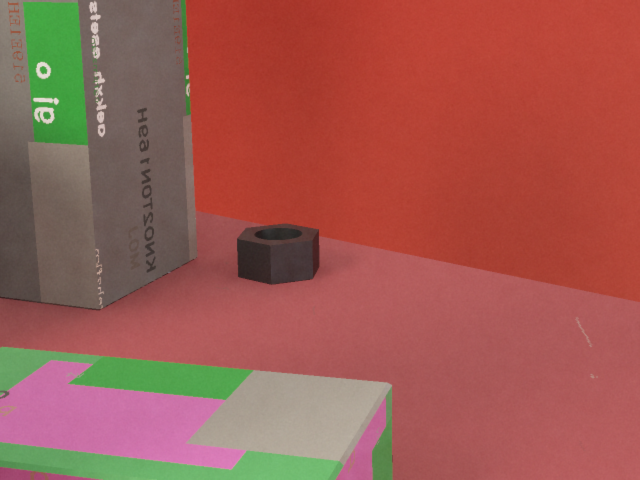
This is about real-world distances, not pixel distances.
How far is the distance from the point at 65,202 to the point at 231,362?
80 mm

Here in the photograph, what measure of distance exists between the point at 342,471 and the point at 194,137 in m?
0.672

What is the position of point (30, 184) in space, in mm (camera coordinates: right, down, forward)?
(-89, -17, 353)

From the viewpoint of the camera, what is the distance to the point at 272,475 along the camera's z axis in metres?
0.188

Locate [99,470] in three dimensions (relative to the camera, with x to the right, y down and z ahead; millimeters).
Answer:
(-37, 39, 191)

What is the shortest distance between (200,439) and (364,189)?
0.554 metres

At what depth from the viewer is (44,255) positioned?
357 millimetres

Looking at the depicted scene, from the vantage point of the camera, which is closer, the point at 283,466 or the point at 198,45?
the point at 283,466

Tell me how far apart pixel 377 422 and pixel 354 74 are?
0.538 m

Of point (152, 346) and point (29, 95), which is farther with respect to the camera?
point (29, 95)

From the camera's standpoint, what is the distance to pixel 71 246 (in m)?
0.352

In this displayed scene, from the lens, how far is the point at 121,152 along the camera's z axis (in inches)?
14.10

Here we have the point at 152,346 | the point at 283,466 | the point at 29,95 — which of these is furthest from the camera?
the point at 29,95

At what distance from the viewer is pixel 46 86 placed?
0.341m

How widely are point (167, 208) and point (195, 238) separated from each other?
24 millimetres

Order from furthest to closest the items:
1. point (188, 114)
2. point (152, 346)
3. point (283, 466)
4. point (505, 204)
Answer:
point (505, 204) → point (188, 114) → point (152, 346) → point (283, 466)

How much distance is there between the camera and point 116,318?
0.348m

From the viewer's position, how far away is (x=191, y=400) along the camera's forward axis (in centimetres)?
21.9

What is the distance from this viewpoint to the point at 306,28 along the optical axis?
2.473 ft

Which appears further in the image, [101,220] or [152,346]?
[101,220]

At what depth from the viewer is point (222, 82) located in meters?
0.816

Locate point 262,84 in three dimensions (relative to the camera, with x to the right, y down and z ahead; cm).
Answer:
(-4.0, -10.7, 79.1)

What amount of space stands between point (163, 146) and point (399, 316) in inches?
3.95
